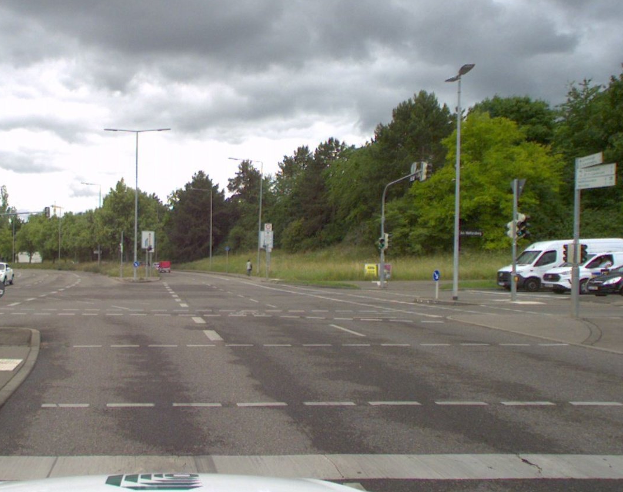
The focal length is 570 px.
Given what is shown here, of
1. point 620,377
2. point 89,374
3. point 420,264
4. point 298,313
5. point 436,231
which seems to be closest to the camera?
point 89,374

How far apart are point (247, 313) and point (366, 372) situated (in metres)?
8.57

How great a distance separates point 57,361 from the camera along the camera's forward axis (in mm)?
7960

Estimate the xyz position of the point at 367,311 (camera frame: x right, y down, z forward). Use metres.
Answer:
(1.44, 1.91, 18.08)

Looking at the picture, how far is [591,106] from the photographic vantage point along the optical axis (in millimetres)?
62764

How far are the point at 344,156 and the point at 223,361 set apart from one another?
212ft

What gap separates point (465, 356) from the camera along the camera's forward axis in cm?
980

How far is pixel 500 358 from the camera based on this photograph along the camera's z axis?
32.1ft

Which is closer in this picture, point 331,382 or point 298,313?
point 331,382

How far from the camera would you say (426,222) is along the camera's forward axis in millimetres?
52931

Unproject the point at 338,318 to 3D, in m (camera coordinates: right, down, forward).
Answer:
(0.52, 1.84, 15.53)

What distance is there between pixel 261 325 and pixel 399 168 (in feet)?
148

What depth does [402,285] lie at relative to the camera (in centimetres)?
3665

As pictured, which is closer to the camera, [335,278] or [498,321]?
[498,321]

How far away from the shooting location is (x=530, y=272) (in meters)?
33.0

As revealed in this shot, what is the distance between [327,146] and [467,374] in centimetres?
6646

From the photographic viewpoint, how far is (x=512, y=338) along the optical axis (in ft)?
40.7

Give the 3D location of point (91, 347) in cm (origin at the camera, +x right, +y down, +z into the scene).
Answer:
(-380, 174, 931)

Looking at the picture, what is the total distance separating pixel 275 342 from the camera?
34.4 feet

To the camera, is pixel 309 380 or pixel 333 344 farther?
pixel 333 344

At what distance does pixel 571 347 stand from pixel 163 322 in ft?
26.2

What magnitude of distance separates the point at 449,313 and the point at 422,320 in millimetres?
2423

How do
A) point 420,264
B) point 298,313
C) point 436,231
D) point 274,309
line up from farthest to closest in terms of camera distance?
point 436,231, point 420,264, point 274,309, point 298,313
